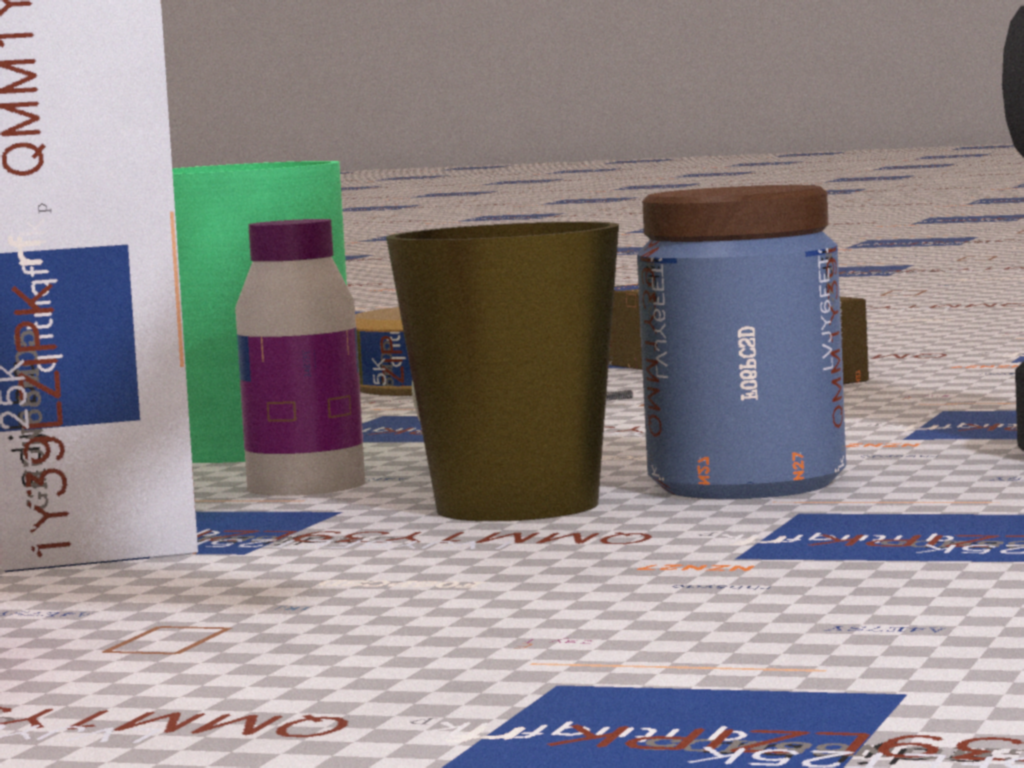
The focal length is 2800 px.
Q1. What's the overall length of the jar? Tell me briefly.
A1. Looks like 105 mm.

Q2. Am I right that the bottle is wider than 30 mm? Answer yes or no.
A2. yes

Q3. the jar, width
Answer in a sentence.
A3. I'd put it at 67 mm.

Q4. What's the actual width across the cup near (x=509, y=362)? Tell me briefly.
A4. Looks like 65 mm.

